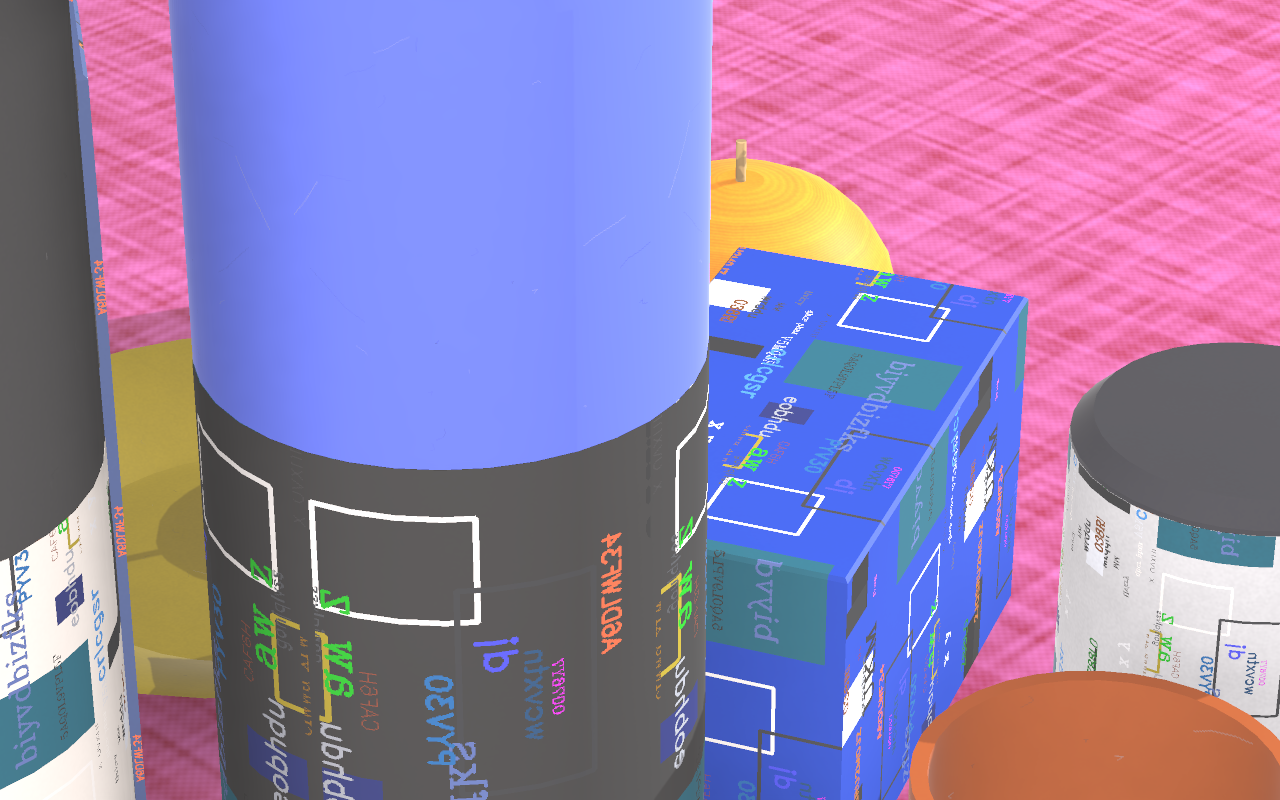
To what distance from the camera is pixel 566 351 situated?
580 millimetres

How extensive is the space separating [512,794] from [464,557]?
49 mm

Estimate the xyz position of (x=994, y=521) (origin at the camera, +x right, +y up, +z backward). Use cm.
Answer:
(7.9, -2.7, -80.9)

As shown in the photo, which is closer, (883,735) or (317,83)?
(317,83)

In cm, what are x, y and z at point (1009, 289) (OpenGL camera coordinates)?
(9.8, 2.9, -97.2)

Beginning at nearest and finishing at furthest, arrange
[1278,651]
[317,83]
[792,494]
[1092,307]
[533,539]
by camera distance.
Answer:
[317,83]
[533,539]
[1278,651]
[792,494]
[1092,307]

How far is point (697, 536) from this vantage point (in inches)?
24.72

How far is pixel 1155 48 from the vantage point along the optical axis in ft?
3.637

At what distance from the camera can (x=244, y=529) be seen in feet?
1.997

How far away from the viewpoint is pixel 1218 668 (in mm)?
655

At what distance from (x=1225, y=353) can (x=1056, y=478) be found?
20.1 centimetres

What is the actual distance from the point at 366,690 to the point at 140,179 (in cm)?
44.6

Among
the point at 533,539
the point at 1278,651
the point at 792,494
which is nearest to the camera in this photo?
the point at 533,539

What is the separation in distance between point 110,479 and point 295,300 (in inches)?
5.24

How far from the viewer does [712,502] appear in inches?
28.49

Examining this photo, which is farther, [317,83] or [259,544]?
[259,544]

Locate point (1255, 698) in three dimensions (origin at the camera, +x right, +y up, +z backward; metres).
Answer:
(0.111, -0.054, -0.657)

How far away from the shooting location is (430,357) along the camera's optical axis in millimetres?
575

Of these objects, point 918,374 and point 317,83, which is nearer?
point 317,83

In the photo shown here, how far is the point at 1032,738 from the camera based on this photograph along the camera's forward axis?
0.649 metres

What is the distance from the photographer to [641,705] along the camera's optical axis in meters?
0.625

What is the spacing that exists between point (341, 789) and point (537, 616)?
4.9 cm

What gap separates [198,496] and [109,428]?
18.0cm
